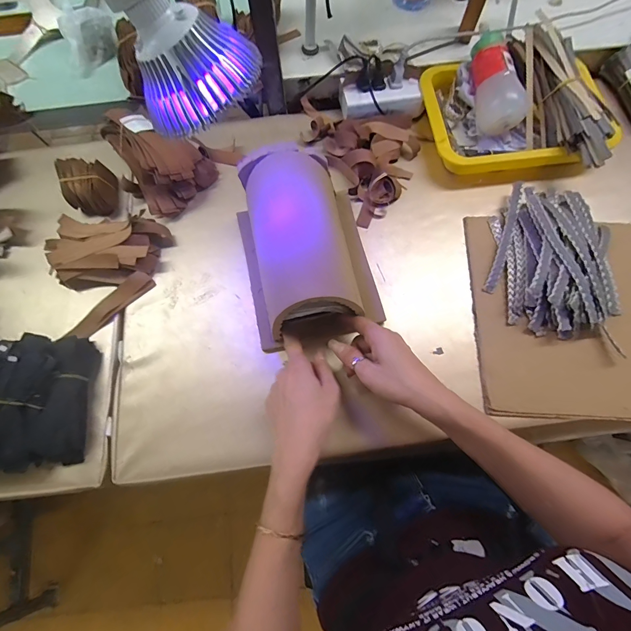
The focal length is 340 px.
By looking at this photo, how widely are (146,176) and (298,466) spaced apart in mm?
415

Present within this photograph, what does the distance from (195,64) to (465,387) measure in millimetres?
403

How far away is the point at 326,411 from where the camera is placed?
12.98 inches

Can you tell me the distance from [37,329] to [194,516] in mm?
774

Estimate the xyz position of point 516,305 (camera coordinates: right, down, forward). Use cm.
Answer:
(25.0, -1.2, 42.1)

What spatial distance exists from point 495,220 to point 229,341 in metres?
0.396

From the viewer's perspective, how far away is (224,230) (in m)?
0.480

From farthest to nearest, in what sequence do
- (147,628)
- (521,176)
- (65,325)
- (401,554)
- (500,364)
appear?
(147,628), (521,176), (65,325), (500,364), (401,554)

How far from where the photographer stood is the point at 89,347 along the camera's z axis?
0.432 metres

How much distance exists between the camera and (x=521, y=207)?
45.6 cm

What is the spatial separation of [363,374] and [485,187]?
0.359m

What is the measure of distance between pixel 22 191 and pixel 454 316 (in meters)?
0.696

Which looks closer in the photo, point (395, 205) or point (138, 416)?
point (138, 416)

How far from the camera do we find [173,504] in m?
0.982

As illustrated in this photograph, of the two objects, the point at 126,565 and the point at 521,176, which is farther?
the point at 126,565

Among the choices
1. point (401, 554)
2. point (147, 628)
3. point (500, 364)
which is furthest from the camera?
point (147, 628)

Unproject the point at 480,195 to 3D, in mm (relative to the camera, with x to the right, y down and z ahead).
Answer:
(244, -178, 500)

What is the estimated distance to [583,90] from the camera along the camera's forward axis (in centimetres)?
45.8

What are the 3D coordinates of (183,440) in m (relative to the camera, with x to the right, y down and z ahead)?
(-0.155, 0.147, 0.397)

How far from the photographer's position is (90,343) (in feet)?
1.444

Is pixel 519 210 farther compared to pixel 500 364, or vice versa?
pixel 519 210

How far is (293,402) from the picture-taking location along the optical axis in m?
0.338

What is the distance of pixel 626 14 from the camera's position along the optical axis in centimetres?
53.8
